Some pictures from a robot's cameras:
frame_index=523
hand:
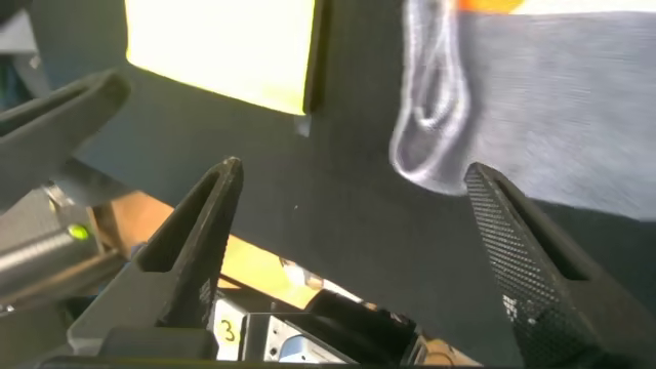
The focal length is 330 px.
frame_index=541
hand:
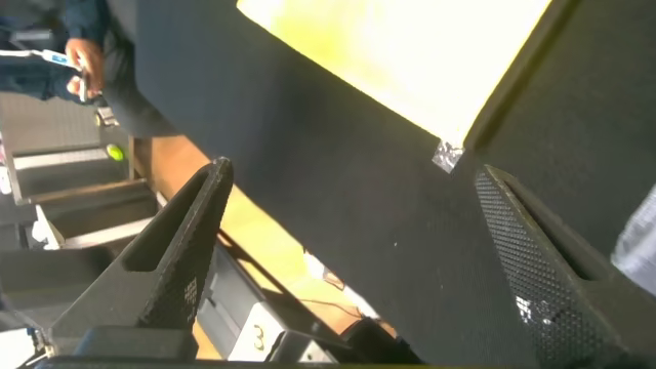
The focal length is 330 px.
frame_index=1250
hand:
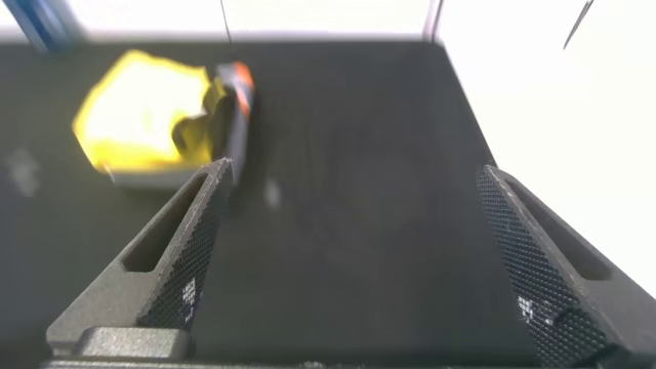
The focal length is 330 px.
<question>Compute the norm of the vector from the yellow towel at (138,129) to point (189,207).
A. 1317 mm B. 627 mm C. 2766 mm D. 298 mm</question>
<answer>D.</answer>
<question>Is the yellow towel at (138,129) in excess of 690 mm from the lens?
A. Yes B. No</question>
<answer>B.</answer>
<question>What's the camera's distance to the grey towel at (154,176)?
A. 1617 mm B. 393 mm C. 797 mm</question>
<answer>B.</answer>
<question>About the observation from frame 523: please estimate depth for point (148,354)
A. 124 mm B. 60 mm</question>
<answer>B.</answer>
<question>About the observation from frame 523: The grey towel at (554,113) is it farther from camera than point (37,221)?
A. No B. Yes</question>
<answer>A.</answer>
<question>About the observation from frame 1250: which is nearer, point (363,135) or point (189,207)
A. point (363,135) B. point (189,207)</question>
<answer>B.</answer>
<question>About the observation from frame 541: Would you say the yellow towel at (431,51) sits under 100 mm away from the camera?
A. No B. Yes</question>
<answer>A.</answer>
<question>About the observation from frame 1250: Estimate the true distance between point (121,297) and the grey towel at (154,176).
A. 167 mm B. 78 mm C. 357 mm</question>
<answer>C.</answer>
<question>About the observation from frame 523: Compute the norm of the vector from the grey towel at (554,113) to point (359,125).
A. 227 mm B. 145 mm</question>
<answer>B.</answer>
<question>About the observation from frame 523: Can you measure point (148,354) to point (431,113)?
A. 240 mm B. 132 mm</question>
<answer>A.</answer>
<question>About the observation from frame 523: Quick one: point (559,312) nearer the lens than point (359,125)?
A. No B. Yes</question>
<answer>B.</answer>
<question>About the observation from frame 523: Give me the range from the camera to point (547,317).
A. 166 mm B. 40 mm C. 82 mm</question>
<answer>C.</answer>
